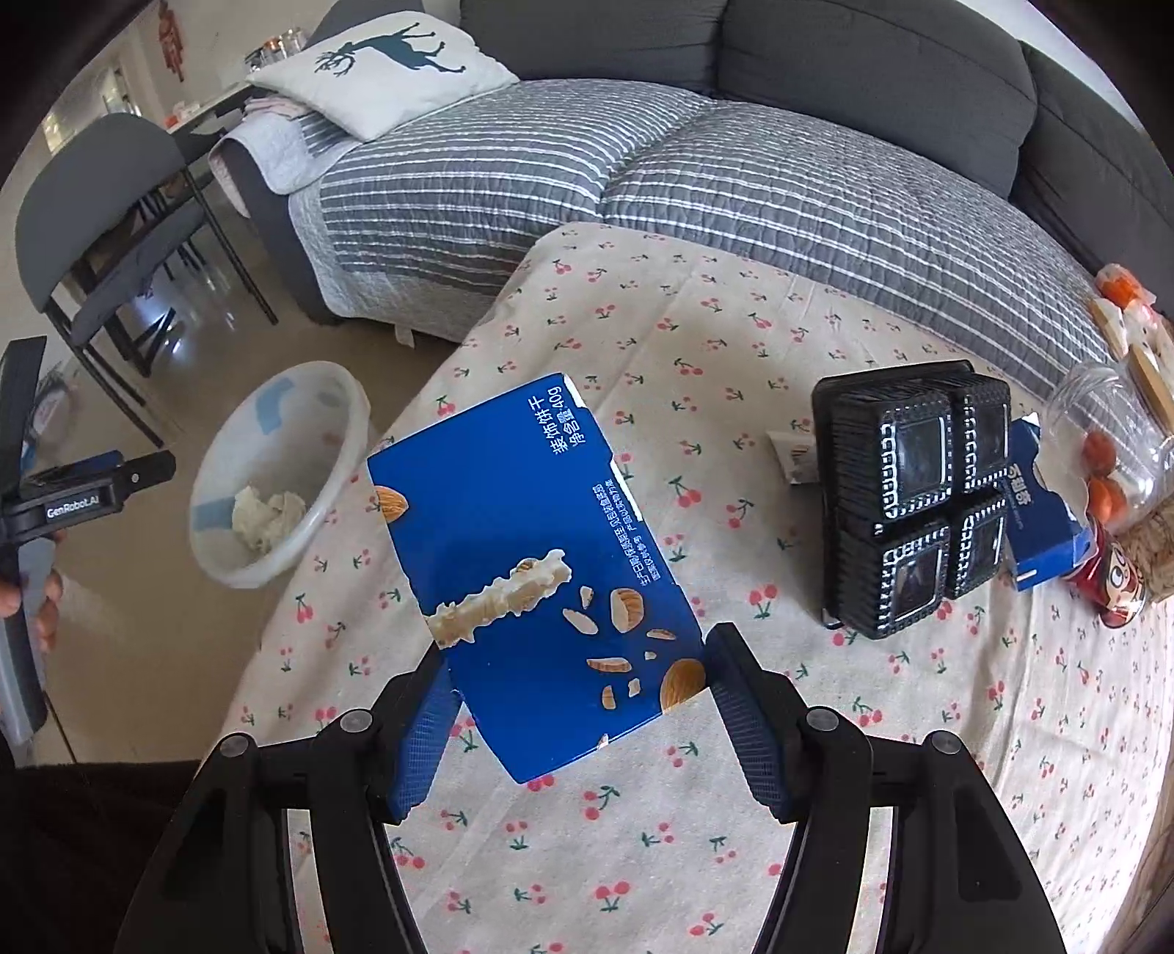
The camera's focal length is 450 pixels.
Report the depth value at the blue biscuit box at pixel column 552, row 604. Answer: about 9.9 centimeters
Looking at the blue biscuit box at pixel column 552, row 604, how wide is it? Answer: about 5.5 centimeters
